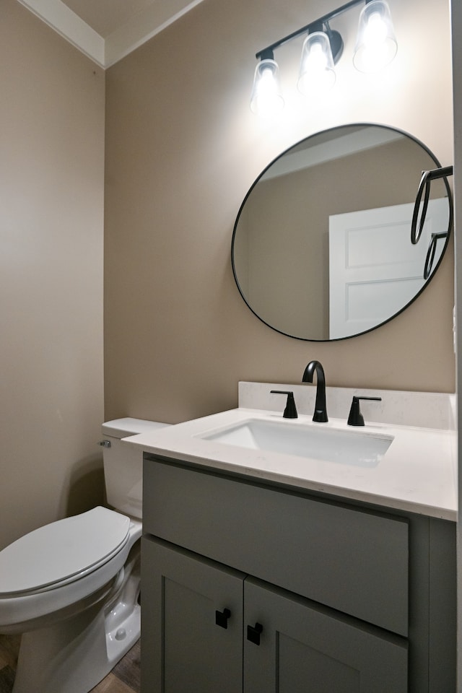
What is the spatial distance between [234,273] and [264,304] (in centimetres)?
18

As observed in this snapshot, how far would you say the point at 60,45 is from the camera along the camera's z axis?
5.40 feet

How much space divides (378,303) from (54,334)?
1354mm

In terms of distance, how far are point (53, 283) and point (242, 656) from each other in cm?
152

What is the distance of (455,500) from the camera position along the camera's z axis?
530mm

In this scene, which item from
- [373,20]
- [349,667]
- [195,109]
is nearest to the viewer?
[349,667]

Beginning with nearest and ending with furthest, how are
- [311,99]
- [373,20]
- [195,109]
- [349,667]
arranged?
[349,667] → [373,20] → [311,99] → [195,109]

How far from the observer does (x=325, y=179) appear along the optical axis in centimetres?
118

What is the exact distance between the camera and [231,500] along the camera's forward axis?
0.73 metres

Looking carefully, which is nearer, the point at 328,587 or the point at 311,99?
the point at 328,587

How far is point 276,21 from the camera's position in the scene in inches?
51.0

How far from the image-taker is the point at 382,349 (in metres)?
1.09

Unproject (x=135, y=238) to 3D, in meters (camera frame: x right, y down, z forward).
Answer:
(-0.46, -0.52, 1.71)

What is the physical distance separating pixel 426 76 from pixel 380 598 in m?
1.29

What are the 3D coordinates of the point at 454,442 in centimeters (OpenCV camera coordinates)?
(52, 23, 84)

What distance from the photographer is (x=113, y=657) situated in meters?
1.21

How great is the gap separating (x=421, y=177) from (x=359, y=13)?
0.59 meters

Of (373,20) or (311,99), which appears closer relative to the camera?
(373,20)

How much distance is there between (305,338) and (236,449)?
539 mm

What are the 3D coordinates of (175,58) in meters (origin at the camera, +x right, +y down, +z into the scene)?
(-0.25, -1.28, 1.59)

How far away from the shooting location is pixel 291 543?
0.65 meters

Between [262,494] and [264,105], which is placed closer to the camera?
[262,494]

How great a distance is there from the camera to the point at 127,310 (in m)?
1.74
